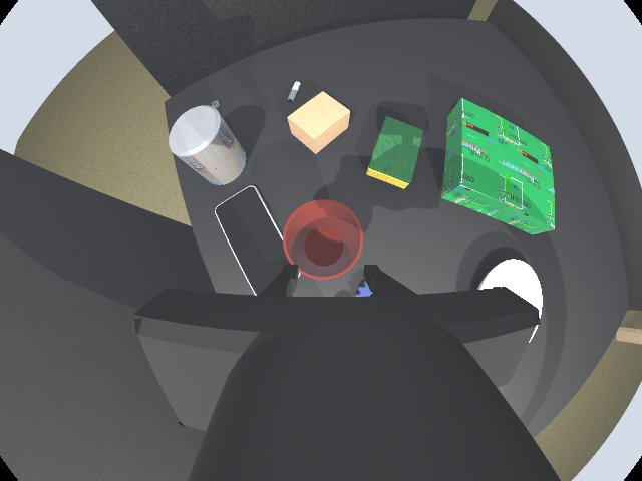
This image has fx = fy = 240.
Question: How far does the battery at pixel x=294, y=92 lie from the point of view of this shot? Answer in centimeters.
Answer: 34.9 cm.

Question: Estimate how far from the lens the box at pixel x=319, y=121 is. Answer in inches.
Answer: 11.8 in.

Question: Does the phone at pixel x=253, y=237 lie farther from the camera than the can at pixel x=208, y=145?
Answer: Yes.

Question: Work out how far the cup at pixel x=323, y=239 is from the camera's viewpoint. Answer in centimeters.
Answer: 32.1 cm.

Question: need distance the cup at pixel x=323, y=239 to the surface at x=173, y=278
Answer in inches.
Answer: 26.4 in.

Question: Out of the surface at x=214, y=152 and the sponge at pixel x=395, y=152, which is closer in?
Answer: The surface at x=214, y=152.

